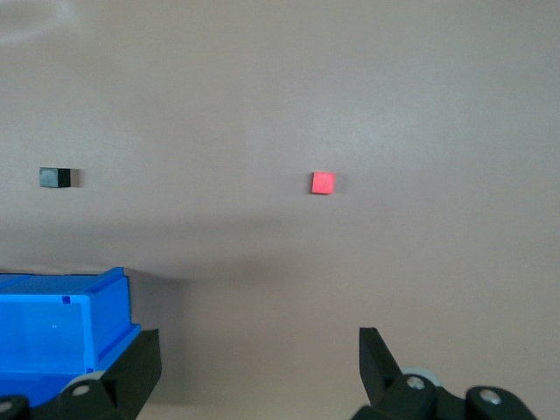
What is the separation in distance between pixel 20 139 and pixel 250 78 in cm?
45.5

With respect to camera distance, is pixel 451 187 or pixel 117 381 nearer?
pixel 117 381

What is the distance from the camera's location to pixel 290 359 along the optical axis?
0.651m

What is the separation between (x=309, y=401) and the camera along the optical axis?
0.658m

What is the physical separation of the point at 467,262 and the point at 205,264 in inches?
18.92

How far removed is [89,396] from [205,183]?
0.539 metres

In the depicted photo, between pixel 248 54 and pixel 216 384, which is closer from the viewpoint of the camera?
pixel 248 54

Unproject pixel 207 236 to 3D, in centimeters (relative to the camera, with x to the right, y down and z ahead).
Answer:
(-13.9, 4.7, 63.4)

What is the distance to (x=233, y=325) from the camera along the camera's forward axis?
25.65 inches

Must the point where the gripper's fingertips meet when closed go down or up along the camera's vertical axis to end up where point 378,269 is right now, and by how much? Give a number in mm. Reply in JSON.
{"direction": "down", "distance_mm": 46}

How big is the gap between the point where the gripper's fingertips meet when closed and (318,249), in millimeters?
464

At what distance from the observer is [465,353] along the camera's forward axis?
62.4cm

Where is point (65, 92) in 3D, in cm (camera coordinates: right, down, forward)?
(-40.1, -22.0, 62.0)

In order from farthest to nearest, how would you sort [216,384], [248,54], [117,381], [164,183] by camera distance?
[216,384]
[164,183]
[248,54]
[117,381]

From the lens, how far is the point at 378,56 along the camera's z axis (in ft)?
1.880

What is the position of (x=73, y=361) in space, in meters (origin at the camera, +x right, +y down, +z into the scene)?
(-0.424, 0.307, 0.683)

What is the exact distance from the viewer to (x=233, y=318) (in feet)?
2.132

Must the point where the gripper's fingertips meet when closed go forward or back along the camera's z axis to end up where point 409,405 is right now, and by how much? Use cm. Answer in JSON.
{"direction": "back", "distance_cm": 7.0}

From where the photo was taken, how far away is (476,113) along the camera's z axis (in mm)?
573

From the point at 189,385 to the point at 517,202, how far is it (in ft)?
2.312

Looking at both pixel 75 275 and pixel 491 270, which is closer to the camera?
pixel 491 270

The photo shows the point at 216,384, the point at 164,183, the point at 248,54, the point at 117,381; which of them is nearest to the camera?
the point at 117,381

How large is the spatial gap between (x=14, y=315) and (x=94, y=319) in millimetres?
293

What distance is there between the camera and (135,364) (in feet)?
0.409

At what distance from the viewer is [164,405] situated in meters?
0.683

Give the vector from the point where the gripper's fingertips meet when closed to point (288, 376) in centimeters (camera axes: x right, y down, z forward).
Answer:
(2.3, 26.2, 49.2)

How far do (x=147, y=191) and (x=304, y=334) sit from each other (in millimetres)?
402
